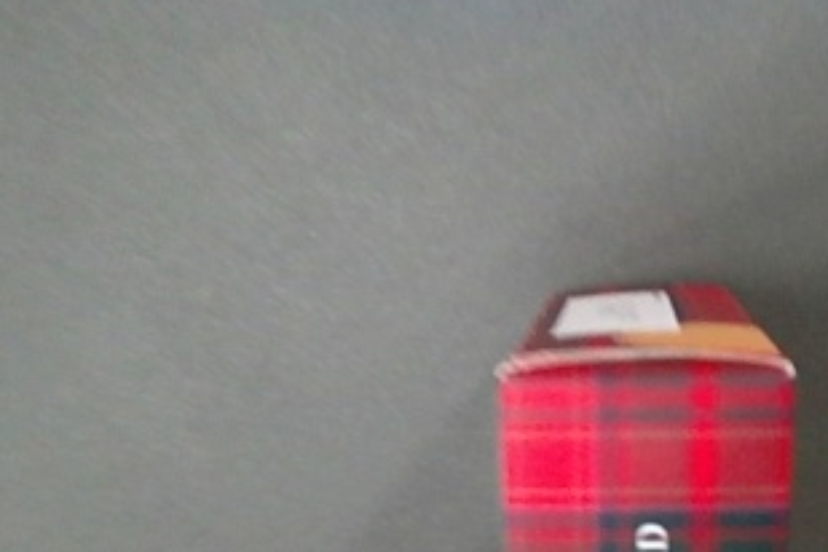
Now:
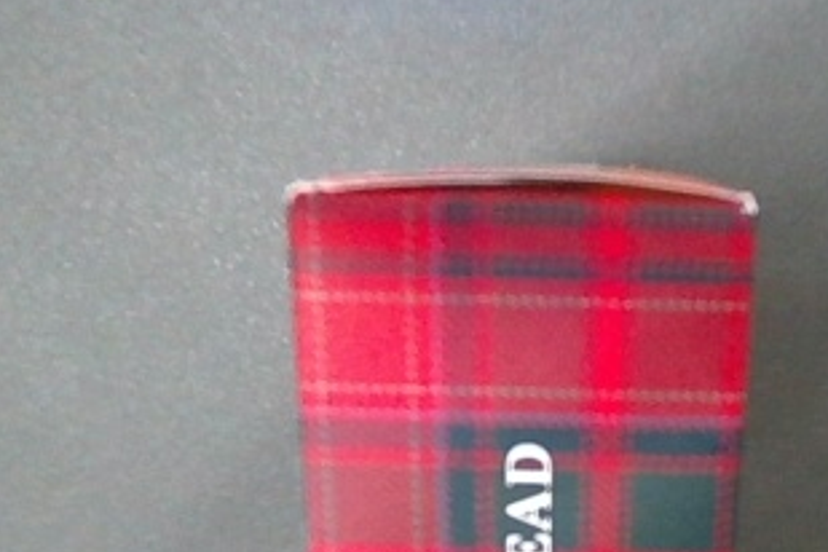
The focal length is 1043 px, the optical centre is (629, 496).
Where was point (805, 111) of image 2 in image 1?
[788, 239]
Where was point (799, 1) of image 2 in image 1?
[782, 155]
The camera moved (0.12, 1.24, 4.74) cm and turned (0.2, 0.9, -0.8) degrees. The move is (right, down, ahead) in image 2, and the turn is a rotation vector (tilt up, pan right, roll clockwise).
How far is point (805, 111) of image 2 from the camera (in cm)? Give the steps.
Match in image 1: (788, 239)
Lens distortion: small
Corrected for the turn = (788, 239) rotated by (-0.2, -0.9, 0.8) degrees = (775, 246)
Disparity in y = 246 - 111 = 135 px
Pixels from centre = 246 - 496 = -250 px
Depth = (focal length * move down - pixels from centre * move ahead) / disparity = (1043 * 1.24 - (-250) * 4.74) / 135 = (1293.32 - (-1185)) / 135 = 2478.32 / 135 = 18.4 cm
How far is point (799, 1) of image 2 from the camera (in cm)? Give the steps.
Match in image 1: (782, 155)
Lens distortion: small
Corrected for the turn = (782, 155) rotated by (-0.2, -0.9, 0.8) degrees = (770, 162)
Disparity in y = 162 - 1 = 161 px
Pixels from centre = 162 - 496 = -334 px
Depth = (focal length * move down - pixels from centre * move ahead) / disparity = (1043 * 1.24 - (-334) * 4.74) / 161 = (1293.32 - (-1583.16)) / 161 = 2876.48 / 161 = 17.9 cm
